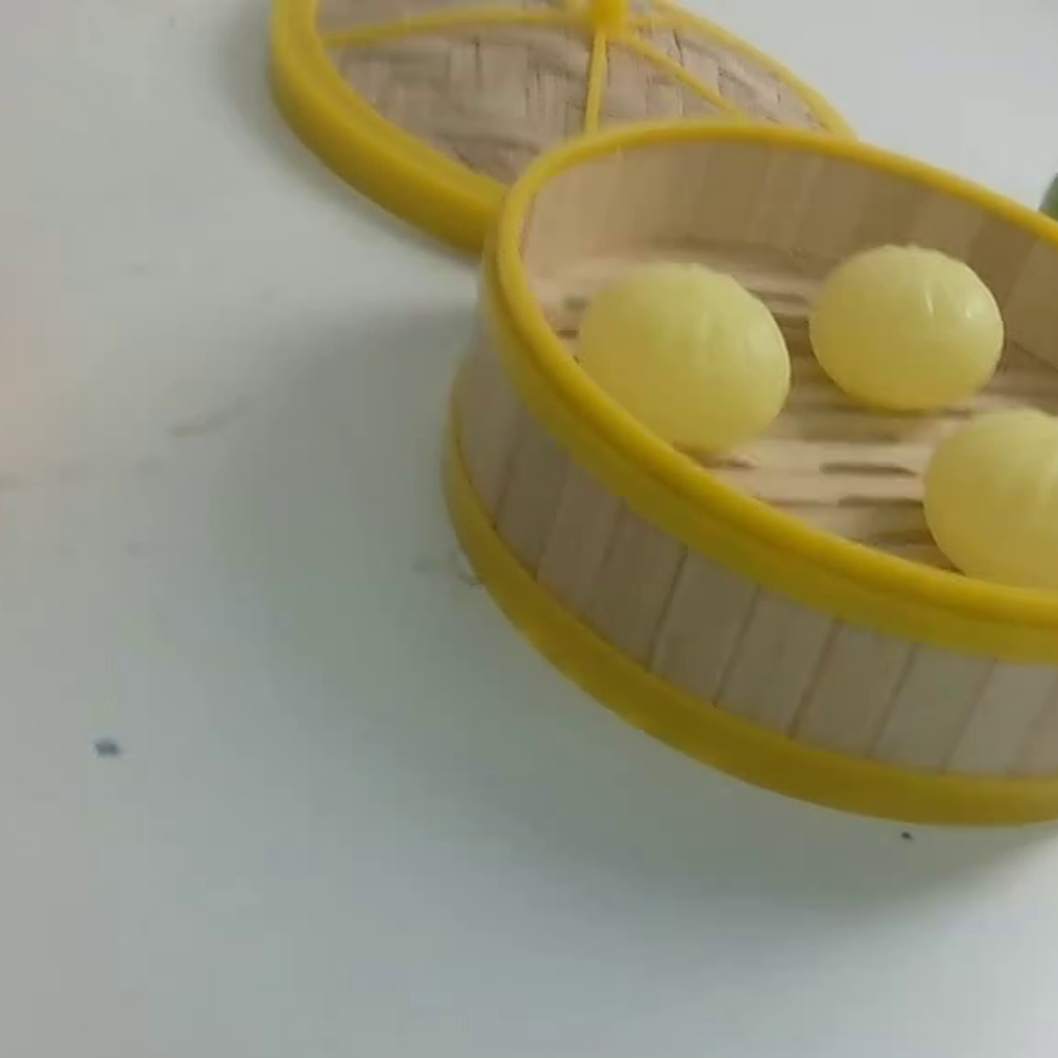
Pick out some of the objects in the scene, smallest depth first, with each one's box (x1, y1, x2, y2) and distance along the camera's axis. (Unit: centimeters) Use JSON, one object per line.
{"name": "yellow bun", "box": [576, 263, 792, 454], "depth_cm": 40.1}
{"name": "yellow bun", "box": [810, 246, 1005, 410], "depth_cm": 43.7}
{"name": "bamboo steamer lid", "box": [270, 0, 848, 250], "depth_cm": 54.3}

